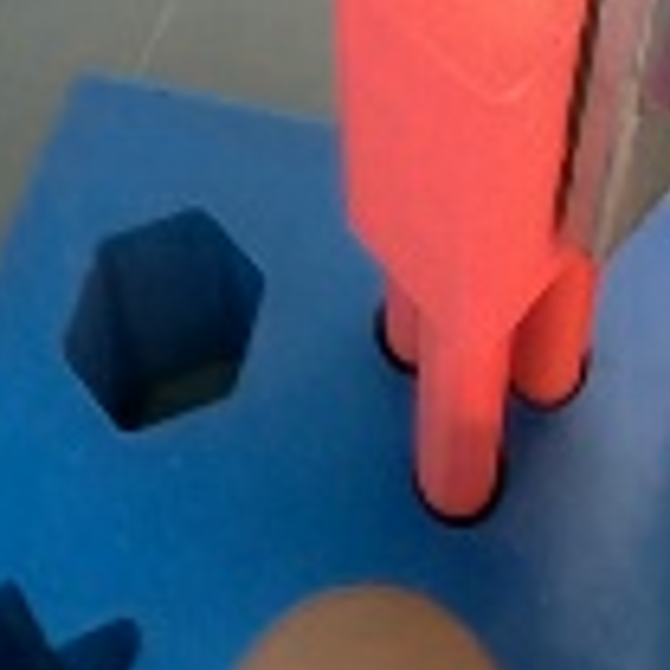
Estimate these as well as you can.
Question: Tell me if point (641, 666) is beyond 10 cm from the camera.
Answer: Yes

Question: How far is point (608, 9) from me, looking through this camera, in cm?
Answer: About 11.3 cm from the camera.

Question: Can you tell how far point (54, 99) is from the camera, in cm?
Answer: Close to 31.7 cm.

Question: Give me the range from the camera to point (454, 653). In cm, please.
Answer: I'd say 13.1 cm.

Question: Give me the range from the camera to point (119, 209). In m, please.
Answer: That's 0.233 m.

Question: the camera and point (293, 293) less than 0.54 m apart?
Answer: Yes

